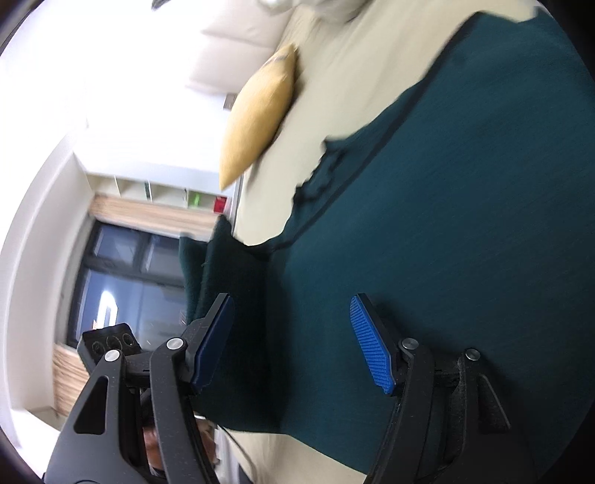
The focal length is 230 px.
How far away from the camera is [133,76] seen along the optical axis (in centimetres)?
128.4

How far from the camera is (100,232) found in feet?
7.50

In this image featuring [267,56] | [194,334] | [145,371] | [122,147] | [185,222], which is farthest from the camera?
[185,222]

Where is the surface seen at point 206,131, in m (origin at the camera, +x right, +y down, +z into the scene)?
(-0.817, -1.066, 1.936)

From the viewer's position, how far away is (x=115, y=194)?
2272 mm

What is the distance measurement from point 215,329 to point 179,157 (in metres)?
2.42

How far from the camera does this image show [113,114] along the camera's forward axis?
1.56 meters

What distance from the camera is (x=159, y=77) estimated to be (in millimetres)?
1374

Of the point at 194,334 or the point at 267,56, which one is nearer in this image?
the point at 194,334

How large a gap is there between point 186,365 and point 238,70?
71.16 inches

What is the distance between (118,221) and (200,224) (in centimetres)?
114.0

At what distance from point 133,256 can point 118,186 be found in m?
0.91

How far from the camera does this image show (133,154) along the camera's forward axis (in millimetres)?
1867

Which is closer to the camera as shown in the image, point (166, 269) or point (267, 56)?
point (267, 56)

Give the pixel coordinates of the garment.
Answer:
(447,223)

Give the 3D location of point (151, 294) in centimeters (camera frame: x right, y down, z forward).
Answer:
(-171.8, 65.0, 240.1)

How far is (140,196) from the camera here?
238.1cm

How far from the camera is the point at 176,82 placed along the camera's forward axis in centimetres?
145.8
